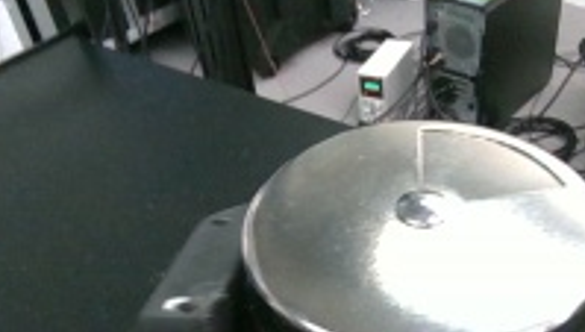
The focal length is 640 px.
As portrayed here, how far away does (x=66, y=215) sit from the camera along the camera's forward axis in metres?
0.209

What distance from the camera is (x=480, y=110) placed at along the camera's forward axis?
149.9 centimetres

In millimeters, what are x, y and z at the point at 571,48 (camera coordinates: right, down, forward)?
(854, -359, 1911)

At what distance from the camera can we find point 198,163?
8.83 inches

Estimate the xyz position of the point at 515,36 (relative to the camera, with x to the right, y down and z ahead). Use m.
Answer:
(0.536, -0.308, 1.512)

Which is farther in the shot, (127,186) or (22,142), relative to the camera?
(22,142)

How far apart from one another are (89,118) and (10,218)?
0.193 ft

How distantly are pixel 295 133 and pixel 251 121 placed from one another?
1.9 centimetres

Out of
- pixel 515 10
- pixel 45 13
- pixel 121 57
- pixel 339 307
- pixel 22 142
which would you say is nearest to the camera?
pixel 339 307

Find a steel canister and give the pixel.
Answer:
[427,307]

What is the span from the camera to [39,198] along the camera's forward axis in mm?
219

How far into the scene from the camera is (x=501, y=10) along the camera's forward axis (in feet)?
4.625

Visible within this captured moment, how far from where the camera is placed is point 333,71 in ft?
6.536

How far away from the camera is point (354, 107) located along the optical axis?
71.65 inches

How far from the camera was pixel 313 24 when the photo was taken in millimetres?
2077

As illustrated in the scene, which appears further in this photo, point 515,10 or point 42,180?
point 515,10

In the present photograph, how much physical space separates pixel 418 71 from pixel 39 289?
148.1cm

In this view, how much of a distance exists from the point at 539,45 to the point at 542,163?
5.553 ft
